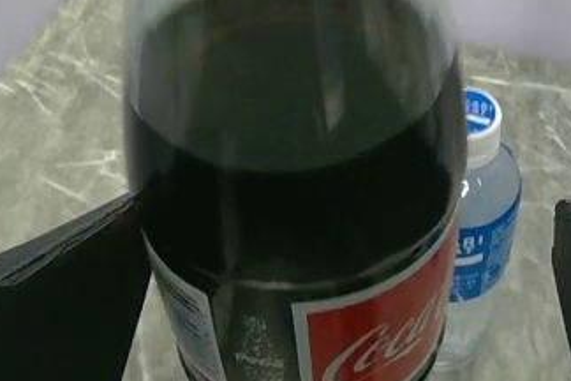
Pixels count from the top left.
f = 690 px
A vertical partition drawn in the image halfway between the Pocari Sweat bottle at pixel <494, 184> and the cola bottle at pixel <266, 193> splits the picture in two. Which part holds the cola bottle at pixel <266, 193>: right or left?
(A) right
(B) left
(B)
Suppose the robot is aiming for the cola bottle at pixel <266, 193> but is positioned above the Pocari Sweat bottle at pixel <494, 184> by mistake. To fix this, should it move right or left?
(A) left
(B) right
(A)
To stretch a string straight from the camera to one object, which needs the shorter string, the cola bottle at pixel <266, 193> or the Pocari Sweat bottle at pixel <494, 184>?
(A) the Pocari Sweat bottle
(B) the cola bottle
(B)
